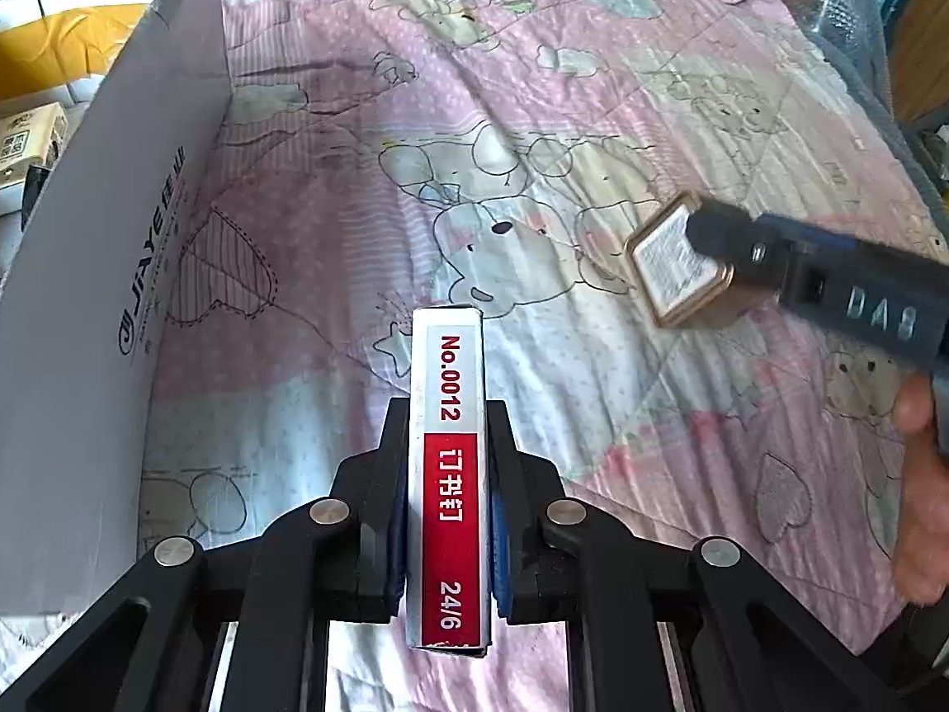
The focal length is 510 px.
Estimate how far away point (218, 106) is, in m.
0.270
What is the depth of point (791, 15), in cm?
58.3
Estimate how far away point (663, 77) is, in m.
0.403
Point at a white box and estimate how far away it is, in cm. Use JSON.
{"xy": [447, 585], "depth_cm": 7.9}
